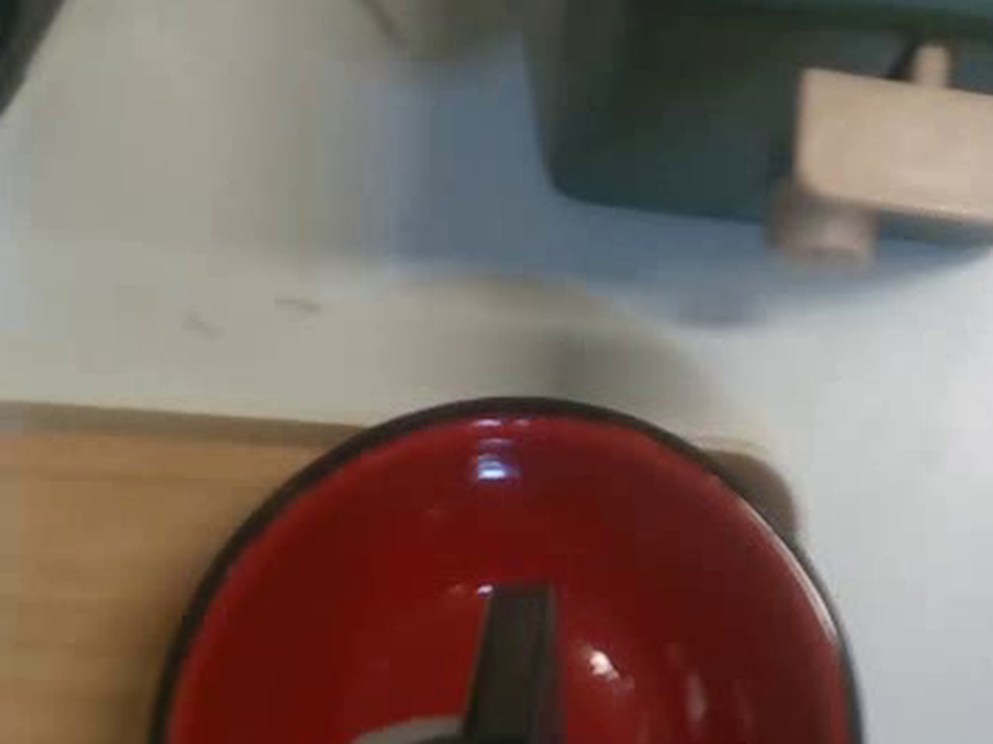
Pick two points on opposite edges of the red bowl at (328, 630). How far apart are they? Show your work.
True span ≈ 14.4 cm
Edge pixels: (205, 579), (848, 670)
Span in the image = sqrt((848 - 205)^2 + (670 - 579)^2) = 649 px
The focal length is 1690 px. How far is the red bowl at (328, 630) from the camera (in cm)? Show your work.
Depth = focal length * true span / span in the image = 1690 * 14.4 / 649 = 37.5 cm
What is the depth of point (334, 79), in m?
0.462
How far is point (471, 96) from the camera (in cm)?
46.6
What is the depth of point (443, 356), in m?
0.449
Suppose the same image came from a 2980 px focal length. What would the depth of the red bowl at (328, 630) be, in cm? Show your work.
Depth = focal length * true span / span in the image = 2980 * 14.4 / 649 = 66.1 cm
